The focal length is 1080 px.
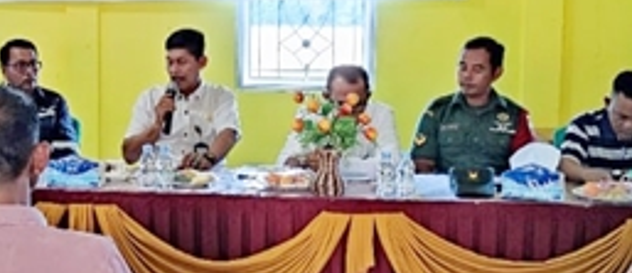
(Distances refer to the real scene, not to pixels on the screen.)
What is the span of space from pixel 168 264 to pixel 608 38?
124 inches

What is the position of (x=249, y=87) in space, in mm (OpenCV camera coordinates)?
(-357, -264, 5771)

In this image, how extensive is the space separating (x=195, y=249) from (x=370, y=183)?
24.0 inches

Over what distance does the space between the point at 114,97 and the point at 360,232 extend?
9.39 feet

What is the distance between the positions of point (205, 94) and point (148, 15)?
138 cm

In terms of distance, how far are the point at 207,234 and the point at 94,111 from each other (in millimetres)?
2598

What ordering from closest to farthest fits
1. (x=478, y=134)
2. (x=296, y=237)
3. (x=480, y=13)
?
1. (x=296, y=237)
2. (x=478, y=134)
3. (x=480, y=13)

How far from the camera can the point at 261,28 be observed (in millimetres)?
5737

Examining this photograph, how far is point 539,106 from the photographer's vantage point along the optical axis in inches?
222

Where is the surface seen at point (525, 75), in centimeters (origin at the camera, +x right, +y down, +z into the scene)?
(105, -31, 562)

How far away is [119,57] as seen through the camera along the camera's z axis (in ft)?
19.0

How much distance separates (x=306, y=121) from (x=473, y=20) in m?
2.44

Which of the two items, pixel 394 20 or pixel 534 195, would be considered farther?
pixel 394 20

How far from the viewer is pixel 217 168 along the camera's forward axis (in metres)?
3.92

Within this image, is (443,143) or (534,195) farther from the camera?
(443,143)

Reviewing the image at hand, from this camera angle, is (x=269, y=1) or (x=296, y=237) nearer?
(x=296, y=237)

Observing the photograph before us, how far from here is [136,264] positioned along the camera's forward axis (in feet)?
11.0

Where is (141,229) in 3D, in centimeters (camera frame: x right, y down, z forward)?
(-55, 29, 334)

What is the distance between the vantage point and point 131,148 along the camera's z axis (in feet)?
14.3

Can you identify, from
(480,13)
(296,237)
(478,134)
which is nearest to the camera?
(296,237)

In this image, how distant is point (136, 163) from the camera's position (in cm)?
394

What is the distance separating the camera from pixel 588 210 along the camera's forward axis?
3296 millimetres

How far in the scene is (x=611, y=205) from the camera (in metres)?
3.31
